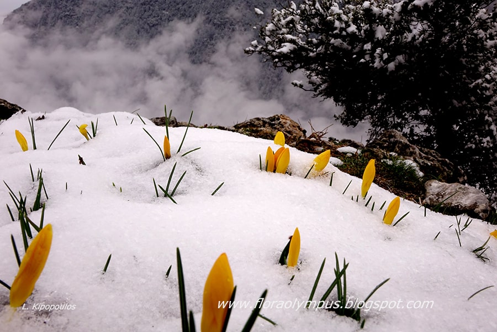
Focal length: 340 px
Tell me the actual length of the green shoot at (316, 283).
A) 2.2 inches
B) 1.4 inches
B) 1.4 inches
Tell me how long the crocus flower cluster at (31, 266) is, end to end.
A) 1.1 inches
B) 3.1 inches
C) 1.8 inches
C) 1.8 inches
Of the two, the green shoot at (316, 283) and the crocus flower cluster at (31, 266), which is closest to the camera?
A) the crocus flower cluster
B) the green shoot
A) the crocus flower cluster
